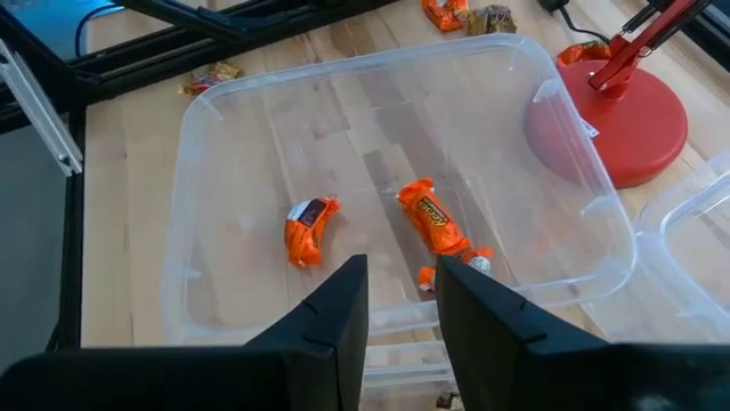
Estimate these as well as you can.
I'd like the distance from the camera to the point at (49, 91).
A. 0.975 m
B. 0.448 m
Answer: B
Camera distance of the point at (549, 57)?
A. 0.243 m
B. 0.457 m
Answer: A
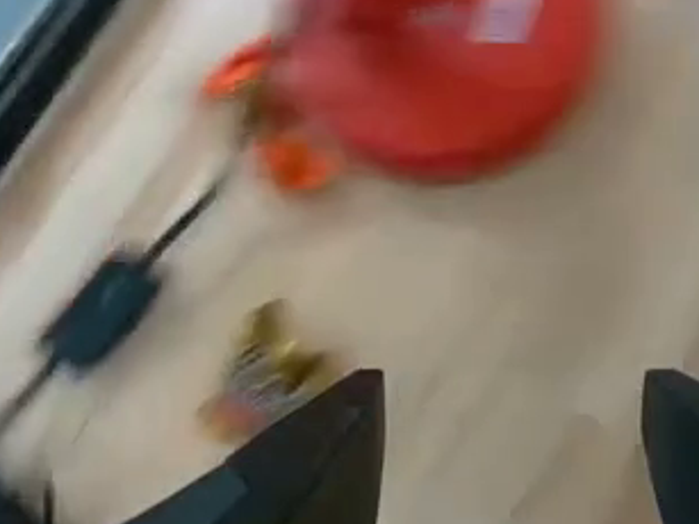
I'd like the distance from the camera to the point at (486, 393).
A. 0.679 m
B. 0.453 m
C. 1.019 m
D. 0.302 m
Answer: D
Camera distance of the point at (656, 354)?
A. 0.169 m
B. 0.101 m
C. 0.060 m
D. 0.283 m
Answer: D
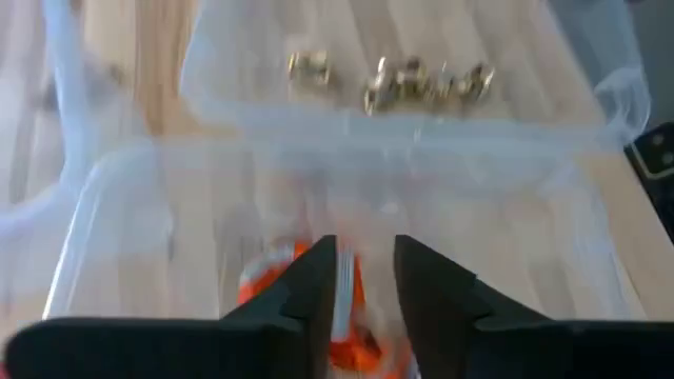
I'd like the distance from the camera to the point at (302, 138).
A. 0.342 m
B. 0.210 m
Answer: A
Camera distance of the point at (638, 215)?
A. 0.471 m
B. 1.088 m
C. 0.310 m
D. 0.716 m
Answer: C
